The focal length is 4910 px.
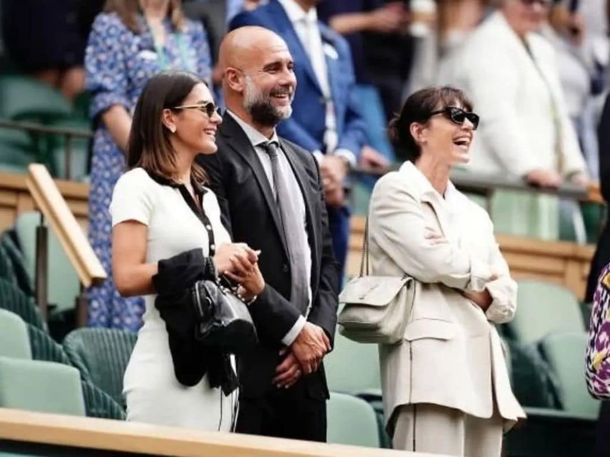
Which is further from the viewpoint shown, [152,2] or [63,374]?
[152,2]

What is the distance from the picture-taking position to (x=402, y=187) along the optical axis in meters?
15.4

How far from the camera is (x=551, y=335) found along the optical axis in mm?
20609

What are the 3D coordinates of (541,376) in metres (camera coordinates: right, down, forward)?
(0.98, 0.62, 20.42)

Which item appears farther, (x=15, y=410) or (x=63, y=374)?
(x=63, y=374)

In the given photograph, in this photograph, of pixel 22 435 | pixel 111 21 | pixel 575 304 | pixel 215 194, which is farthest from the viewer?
pixel 575 304

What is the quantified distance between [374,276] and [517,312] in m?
6.46

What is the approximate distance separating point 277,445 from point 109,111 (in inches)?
234

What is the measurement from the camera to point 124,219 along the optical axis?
14031 mm

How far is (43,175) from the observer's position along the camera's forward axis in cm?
1925

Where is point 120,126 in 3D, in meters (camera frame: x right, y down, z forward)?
(-0.71, -0.39, 18.73)

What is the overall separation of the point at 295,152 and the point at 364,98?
7.99 metres

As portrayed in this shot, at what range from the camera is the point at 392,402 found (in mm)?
15219

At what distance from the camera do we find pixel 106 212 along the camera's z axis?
62.3 ft

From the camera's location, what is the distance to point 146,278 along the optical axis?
1386cm

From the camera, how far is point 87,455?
498 inches

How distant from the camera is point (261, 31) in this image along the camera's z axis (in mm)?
15461

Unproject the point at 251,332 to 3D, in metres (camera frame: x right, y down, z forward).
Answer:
(-0.15, 0.29, 13.89)

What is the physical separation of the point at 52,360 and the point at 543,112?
647cm

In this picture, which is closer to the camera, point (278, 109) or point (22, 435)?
point (22, 435)

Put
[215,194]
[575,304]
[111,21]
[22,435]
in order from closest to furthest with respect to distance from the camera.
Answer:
[22,435] → [215,194] → [111,21] → [575,304]

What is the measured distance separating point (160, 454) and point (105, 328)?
472 centimetres

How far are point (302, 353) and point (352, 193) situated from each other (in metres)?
7.69
